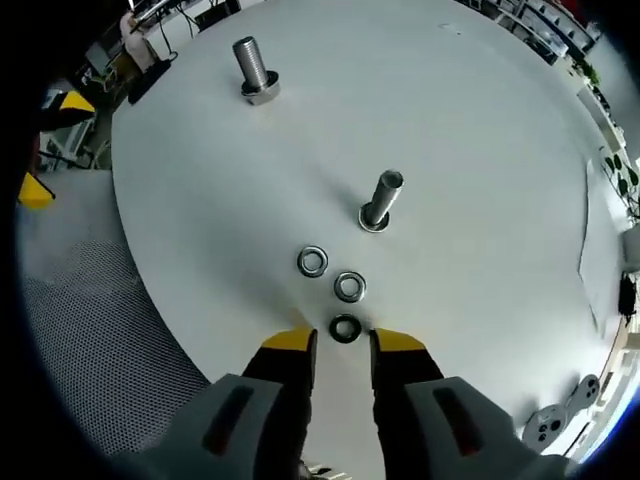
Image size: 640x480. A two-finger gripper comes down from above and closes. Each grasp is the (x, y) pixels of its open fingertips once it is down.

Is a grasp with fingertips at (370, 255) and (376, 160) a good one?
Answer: Yes

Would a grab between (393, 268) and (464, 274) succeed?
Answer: No

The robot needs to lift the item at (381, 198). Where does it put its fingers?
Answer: [[354, 186], [407, 216]]

